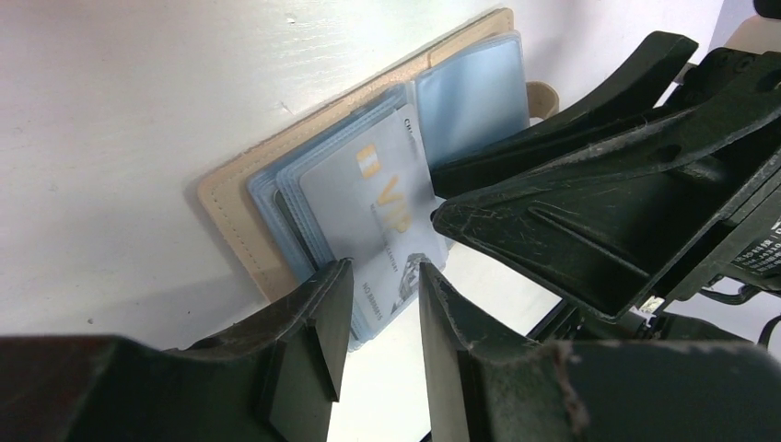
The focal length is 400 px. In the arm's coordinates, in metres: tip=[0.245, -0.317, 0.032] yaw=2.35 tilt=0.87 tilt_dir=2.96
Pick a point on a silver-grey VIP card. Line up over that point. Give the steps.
Silver-grey VIP card: pixel (367, 189)
Spot straight below the gripper: (358, 255)
Error right in the image ≈ 0.006 m
Error up in the image ≈ 0.026 m
Image right, in the arm's axes = (cos(yaw), sin(yaw)) = (cos(2.35), sin(2.35)) = (-0.703, 0.711)
Image up, in the arm's axes = (-sin(yaw), cos(yaw)) = (-0.711, -0.703)
Move = error right * image right + error up * image up = 0.006 * (-0.703, 0.711) + 0.026 * (-0.711, -0.703) = (-0.023, -0.014) m
Target = tip + move = (0.245, -0.317) + (-0.023, -0.014) = (0.222, -0.331) m
Length of the move = sqrt((-0.023)^2 + (-0.014)^2) = 0.027 m
Lined up already (within 0.02 m)? 0.027 >= 0.02, so no
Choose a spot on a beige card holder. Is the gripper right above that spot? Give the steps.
Beige card holder: pixel (226, 200)
Spot straight below the gripper: (358, 255)
Error right in the image ≈ -0.043 m
Error up in the image ≈ 0.033 m
Image right, in the arm's axes = (cos(yaw), sin(yaw)) = (cos(2.35), sin(2.35)) = (-0.703, 0.711)
Image up, in the arm's axes = (-sin(yaw), cos(yaw)) = (-0.711, -0.703)
Move = error right * image right + error up * image up = -0.043 * (-0.703, 0.711) + 0.033 * (-0.711, -0.703) = (0.007, -0.054) m
Target = tip + move = (0.245, -0.317) + (0.007, -0.054) = (0.252, -0.371) m
Length of the move = sqrt(0.007^2 + (-0.054)^2) = 0.054 m
Lined up (within 0.02 m)? 0.054 >= 0.02, so no
